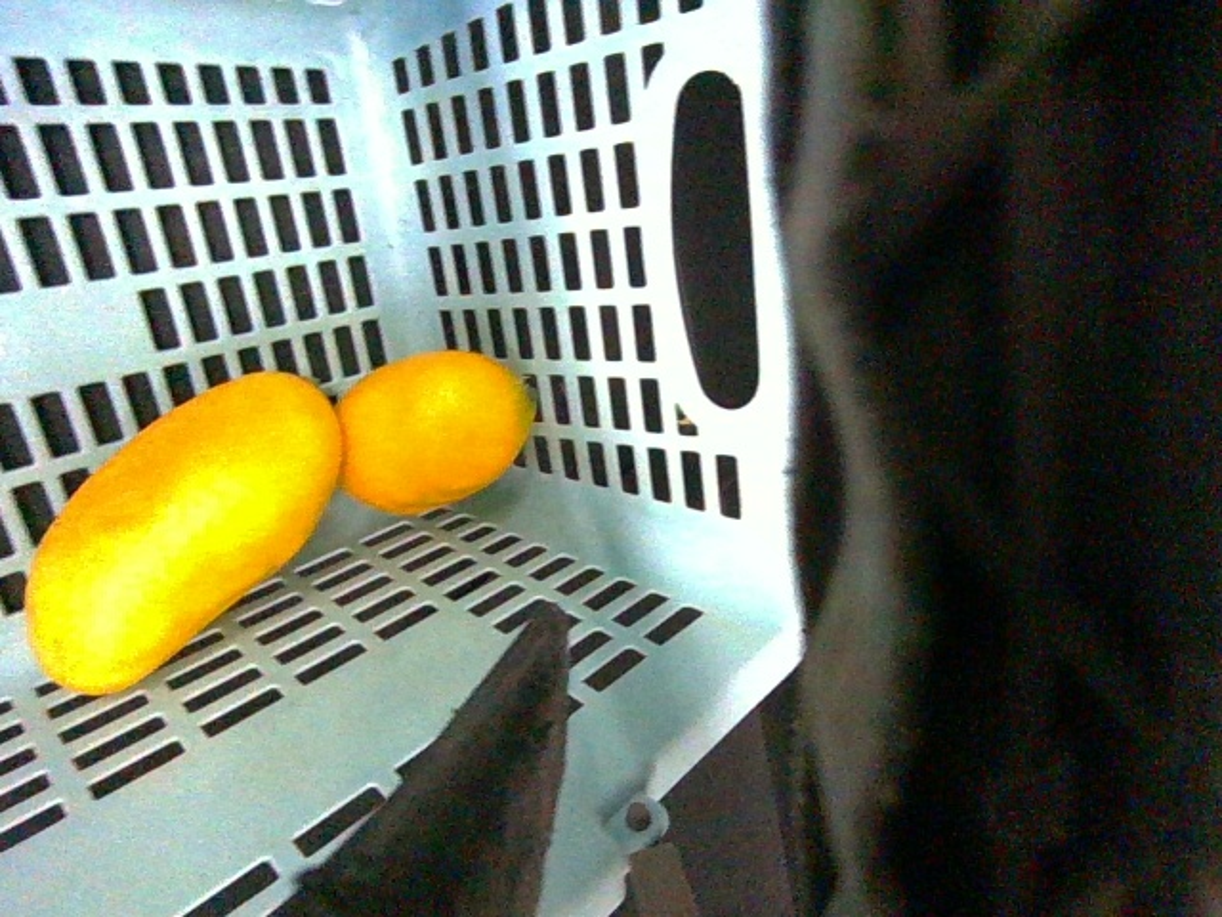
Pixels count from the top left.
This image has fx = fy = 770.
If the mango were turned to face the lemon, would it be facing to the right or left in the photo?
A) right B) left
A
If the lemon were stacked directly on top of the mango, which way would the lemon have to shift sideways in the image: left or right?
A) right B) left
B
